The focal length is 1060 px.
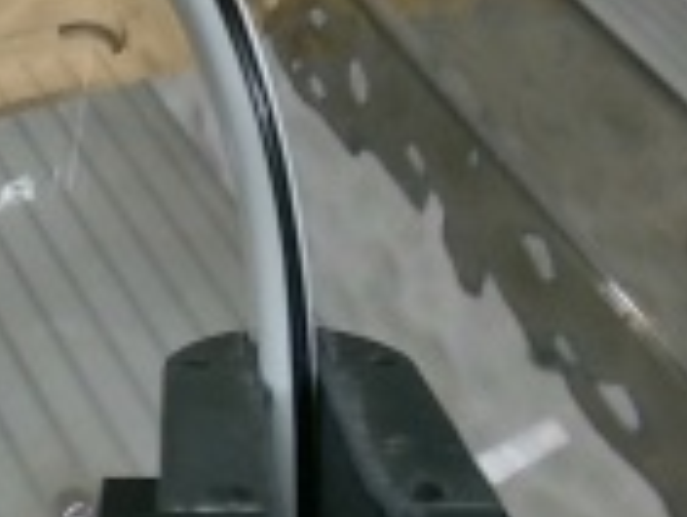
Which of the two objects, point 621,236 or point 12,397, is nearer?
point 12,397

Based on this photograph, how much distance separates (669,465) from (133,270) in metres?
0.124

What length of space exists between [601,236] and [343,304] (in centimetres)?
5.8

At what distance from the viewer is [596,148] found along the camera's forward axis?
0.235m

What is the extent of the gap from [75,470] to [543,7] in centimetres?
13.8

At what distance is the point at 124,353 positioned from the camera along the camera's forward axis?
0.753 ft

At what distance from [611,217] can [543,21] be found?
0.044 metres

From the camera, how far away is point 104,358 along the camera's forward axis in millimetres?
227

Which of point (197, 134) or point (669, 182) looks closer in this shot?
point (669, 182)

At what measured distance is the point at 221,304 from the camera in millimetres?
246

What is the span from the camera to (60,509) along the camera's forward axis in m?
0.203

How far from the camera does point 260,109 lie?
0.316 feet

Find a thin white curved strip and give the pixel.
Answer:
(250, 202)

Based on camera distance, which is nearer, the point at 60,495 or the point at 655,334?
the point at 655,334

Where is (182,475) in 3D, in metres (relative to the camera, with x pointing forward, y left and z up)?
(0.082, 0.013, -0.017)

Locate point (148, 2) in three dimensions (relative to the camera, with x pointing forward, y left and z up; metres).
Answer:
(0.278, 0.052, 0.067)

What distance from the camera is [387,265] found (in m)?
0.226

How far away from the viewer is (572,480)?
20.0 centimetres
